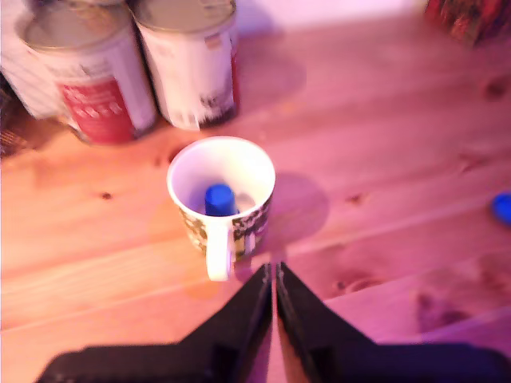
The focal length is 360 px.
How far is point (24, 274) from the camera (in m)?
0.312
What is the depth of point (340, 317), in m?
0.087
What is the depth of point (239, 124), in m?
0.433
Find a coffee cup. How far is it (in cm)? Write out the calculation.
Position in the image: (240, 171)
Opposite edges: (202, 138), (253, 250)
Size in pixels = sqrt((253 - 202)**2 + (250 - 138)**2) = 123 px
Real size ~ 10.5 cm
Depth = focal length * real size / size in pixels = 360 * 10.5 / 123 = 30.7 cm
